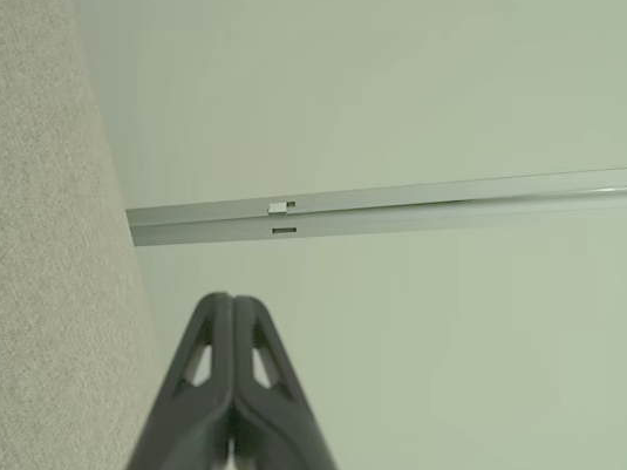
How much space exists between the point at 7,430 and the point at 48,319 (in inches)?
2.37

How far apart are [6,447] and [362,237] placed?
0.62 meters

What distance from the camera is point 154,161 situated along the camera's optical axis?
714mm

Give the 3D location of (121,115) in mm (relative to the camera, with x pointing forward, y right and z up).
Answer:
(677, -230, 144)

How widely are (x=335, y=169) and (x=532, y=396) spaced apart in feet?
1.68

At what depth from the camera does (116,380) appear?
1.120 feet

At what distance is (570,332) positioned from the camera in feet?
2.94

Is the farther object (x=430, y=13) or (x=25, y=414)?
(x=430, y=13)

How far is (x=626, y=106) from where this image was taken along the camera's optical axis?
0.73 m

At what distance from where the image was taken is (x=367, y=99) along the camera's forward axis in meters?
0.69

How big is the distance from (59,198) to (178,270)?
52.0 centimetres

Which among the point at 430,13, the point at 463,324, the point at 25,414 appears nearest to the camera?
the point at 25,414

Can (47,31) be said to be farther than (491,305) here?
No

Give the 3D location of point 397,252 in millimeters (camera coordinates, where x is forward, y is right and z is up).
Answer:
(811, 111, -26)

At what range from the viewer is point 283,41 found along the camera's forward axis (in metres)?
0.65

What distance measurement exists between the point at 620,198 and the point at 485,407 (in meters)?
0.38

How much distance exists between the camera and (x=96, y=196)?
340 millimetres

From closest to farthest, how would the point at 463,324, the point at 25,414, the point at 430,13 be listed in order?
the point at 25,414
the point at 430,13
the point at 463,324

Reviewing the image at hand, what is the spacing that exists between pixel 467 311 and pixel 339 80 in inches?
15.37

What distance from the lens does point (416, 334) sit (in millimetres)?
887

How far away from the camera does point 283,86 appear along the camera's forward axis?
2.221ft

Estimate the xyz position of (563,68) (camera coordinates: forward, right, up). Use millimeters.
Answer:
(699, 269, 180)

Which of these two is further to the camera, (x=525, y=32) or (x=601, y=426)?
(x=601, y=426)
